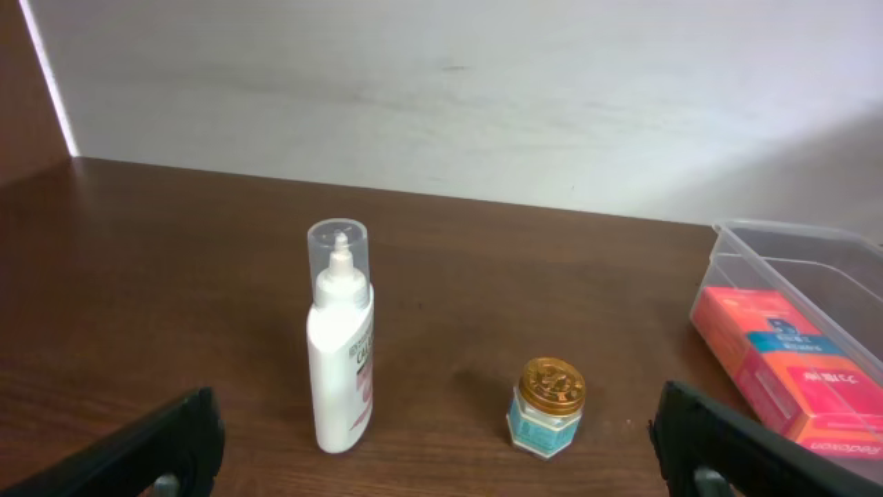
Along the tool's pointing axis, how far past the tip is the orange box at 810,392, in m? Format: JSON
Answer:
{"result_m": 0.148}
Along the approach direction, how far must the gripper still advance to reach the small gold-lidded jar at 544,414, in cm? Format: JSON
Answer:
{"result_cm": 12.3}
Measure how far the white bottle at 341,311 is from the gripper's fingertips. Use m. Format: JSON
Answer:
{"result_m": 0.140}
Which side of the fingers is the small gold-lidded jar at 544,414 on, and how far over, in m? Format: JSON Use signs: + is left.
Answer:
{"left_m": -0.060}
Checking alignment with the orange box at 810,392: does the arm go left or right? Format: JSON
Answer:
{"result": "right"}
